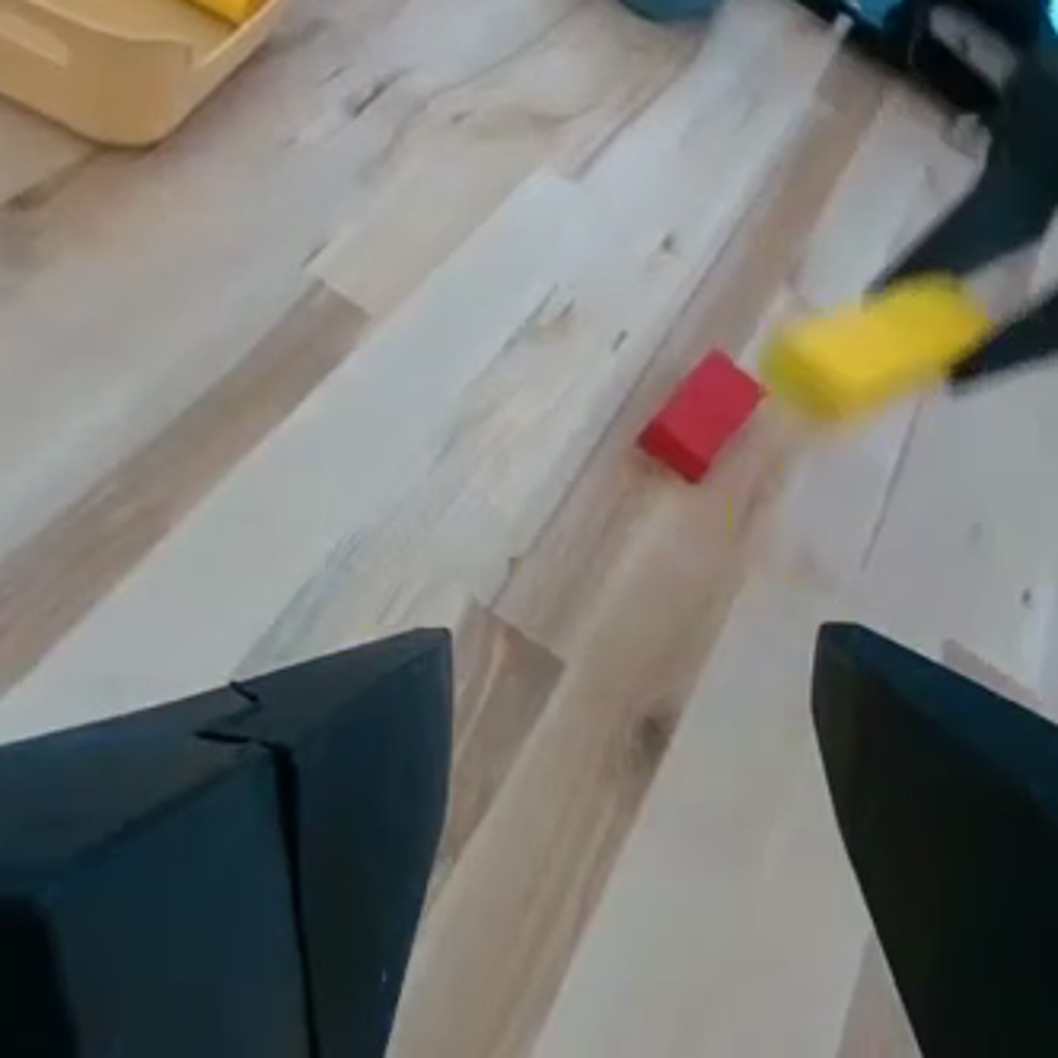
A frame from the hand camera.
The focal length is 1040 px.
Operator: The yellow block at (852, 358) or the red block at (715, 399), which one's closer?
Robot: It's the yellow block.
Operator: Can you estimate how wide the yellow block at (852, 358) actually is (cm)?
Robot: About 2.6 cm across.
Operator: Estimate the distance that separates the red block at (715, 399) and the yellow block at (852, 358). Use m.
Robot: About 0.179 m, straight-line.
